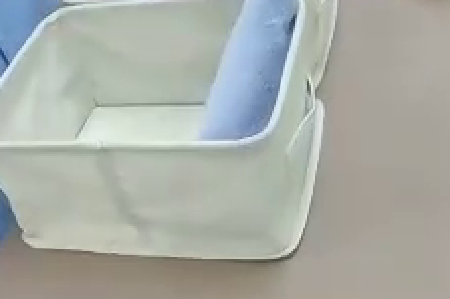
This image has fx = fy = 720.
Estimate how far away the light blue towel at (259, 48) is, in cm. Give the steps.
Real size ≈ 5.4 cm
Edges: (230, 38), (286, 57)
Size in pixels = √((286 - 230)² + (57 - 38)²) = 59 px
Distance = focal length · real size / size in pixels = 720 · 5.4 / 59 = 65.9 cm
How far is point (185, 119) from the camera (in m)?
0.783
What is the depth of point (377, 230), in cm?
62.4
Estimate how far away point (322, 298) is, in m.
0.589
